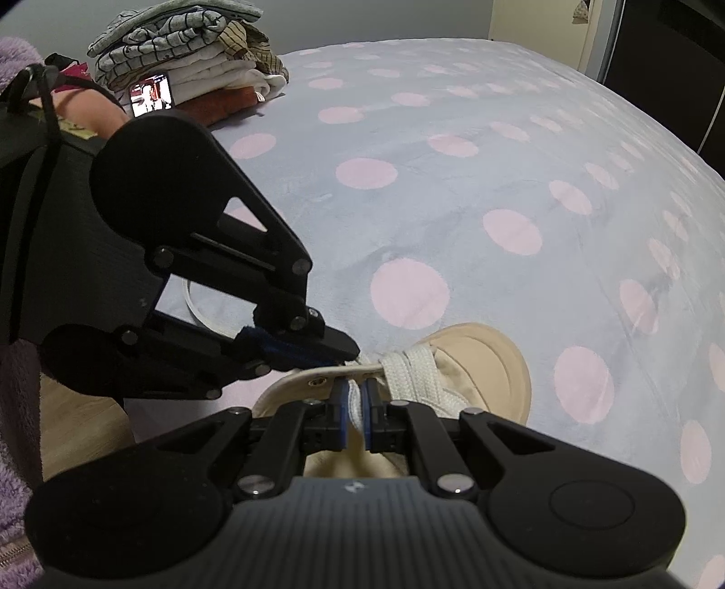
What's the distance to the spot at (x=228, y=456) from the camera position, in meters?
Roughly 0.072 m
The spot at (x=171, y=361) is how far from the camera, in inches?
Roughly 5.1 in
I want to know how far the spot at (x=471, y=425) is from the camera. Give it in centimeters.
Roughly 8.6 cm
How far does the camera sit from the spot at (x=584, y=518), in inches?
Roughly 1.5 in
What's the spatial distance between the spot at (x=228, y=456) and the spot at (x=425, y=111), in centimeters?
Roughly 60.3 cm
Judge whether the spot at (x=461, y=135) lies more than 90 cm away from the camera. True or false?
False
